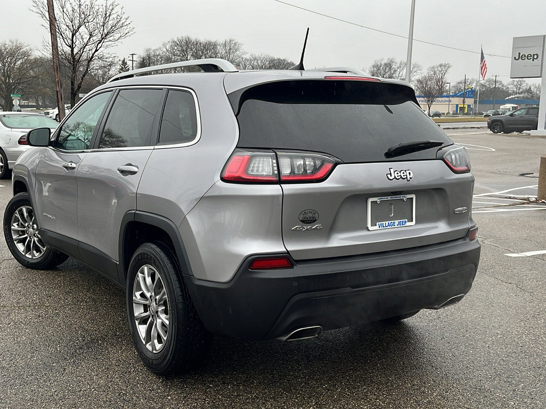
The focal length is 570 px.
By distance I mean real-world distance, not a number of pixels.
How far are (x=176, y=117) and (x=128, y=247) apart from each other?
902 mm

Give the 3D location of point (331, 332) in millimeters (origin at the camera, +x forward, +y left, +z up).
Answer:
(4031, -407, -904)

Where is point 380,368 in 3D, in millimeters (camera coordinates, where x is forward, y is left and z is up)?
(3456, -643, -989)

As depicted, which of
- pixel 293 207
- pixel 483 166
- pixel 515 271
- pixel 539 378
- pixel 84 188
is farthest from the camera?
pixel 483 166

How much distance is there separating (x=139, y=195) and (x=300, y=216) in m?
1.09

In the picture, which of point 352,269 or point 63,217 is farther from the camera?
point 63,217

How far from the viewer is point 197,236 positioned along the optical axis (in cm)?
286

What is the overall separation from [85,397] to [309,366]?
1303mm

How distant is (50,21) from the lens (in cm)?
1795

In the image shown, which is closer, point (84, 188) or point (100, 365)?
point (100, 365)

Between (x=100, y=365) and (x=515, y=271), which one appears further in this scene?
(x=515, y=271)

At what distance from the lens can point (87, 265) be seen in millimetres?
4241

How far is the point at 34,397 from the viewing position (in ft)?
9.74

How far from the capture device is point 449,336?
3.99 m

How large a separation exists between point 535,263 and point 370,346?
3.01 m

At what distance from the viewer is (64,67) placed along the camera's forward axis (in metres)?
27.3

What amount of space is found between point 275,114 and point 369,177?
1.91ft

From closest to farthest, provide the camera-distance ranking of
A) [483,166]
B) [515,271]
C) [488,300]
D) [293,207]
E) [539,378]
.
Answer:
[293,207] → [539,378] → [488,300] → [515,271] → [483,166]

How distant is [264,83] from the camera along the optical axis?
2987mm

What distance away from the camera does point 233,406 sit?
2.96 m

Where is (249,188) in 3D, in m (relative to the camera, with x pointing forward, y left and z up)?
(2.73, 0.11, 0.08)

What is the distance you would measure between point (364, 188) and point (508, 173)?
14636 mm

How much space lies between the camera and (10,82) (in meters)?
64.7
